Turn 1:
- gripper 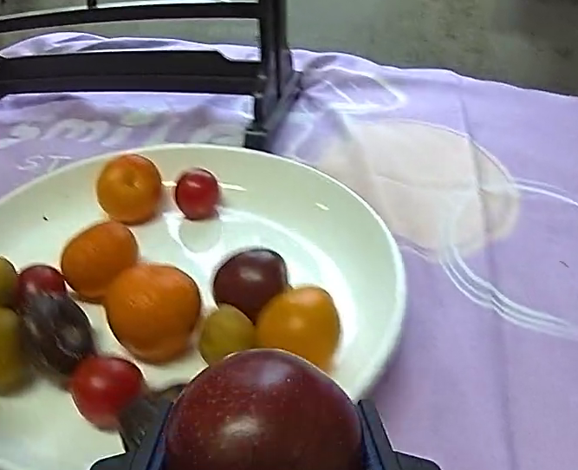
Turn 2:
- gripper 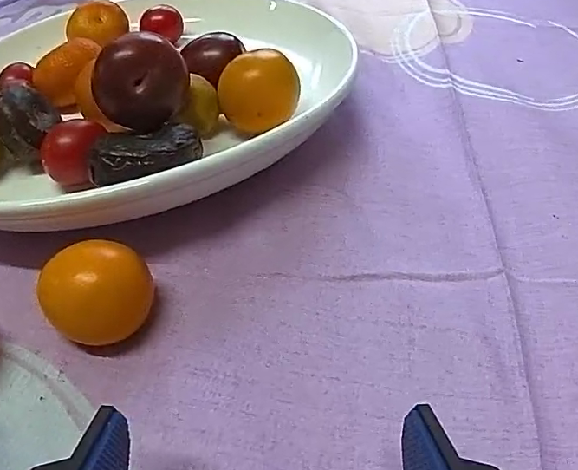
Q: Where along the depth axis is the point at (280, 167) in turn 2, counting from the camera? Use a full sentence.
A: The camera sees the point at (280, 167) in turn 2 at a depth of 23.8 cm.
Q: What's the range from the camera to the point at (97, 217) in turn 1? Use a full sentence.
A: By my estimate, the point at (97, 217) in turn 1 is 34.0 cm from the camera.
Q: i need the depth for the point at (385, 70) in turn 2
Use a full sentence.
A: From where the picture was taken, the point at (385, 70) in turn 2 is about 30.5 cm away.
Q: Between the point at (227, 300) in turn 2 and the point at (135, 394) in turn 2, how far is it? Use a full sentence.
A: The distance of the point at (135, 394) in turn 2 from the point at (227, 300) in turn 2 is about 4.7 cm.
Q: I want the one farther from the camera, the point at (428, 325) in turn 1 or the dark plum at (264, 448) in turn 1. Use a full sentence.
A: Of the point at (428, 325) in turn 1 and the dark plum at (264, 448) in turn 1, the one with the larger depth is the point at (428, 325) in turn 1.
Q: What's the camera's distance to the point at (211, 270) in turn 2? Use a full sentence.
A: The z-distance from the camera to the point at (211, 270) in turn 2 is 19.3 cm.
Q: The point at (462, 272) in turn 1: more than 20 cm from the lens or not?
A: Yes
